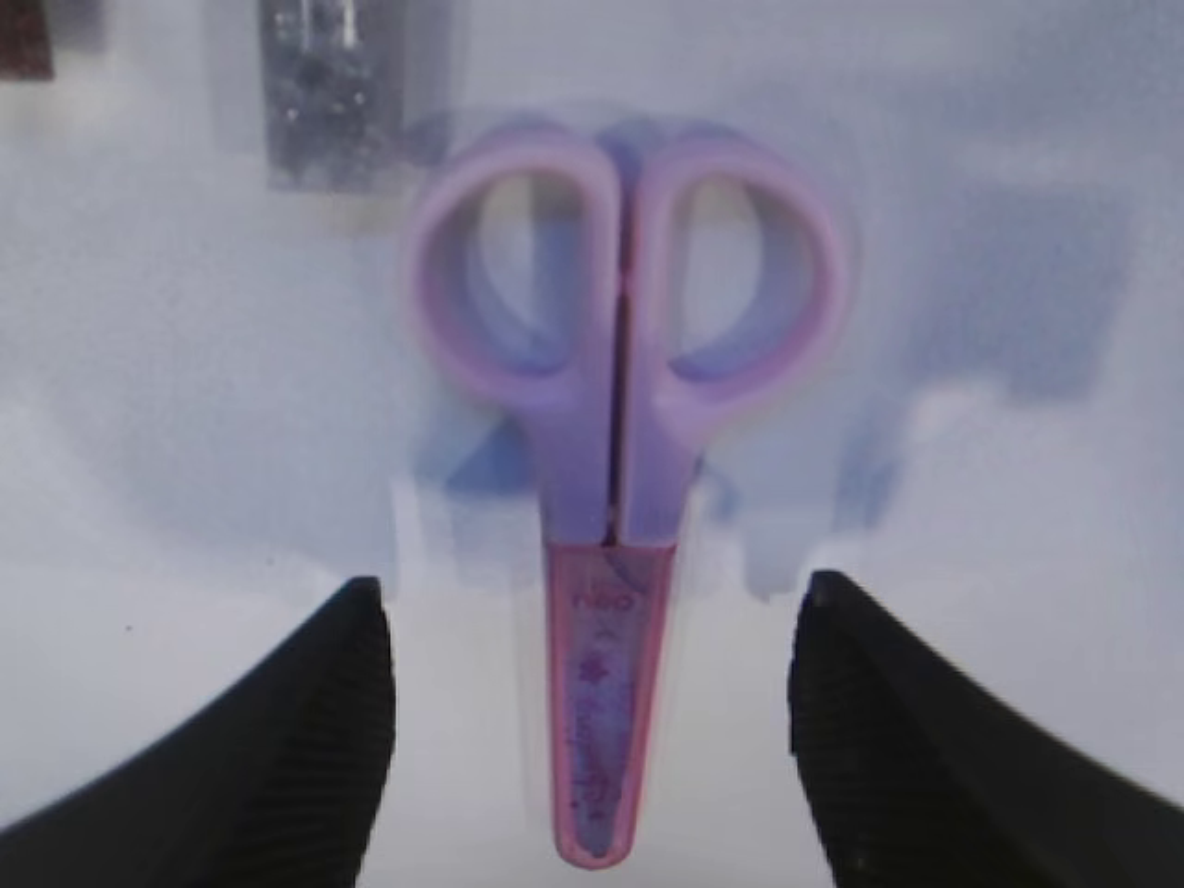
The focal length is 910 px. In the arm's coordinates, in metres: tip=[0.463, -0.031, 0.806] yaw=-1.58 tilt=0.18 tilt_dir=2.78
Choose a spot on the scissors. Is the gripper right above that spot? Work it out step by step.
Scissors: at (618, 424)
Spot straight below the gripper: (589, 564)
Gap right in the picture ≈ 0.004 m
Gap up in the picture ≈ 0.021 m
Picture right, in the arm's axes = (cos(yaw), sin(yaw)) = (cos(-1.58), sin(-1.58)) = (-0.009, -1.000)
Picture up, in the arm's axes = (-sin(yaw), cos(yaw)) = (1.000, -0.009)
Move = gap right · picture right + gap up · picture up = 0.004 · (-0.009, -1.000) + 0.021 · (1.000, -0.009) = (0.021, -0.004) m
New position = tip + move = (0.463, -0.031) + (0.021, -0.004) = (0.484, -0.035) m
Length of the move = √(0.021² + (-0.004)²) = 0.021 m
Lined up (within 0.02 m)? 0.021 ≥ 0.02, so no
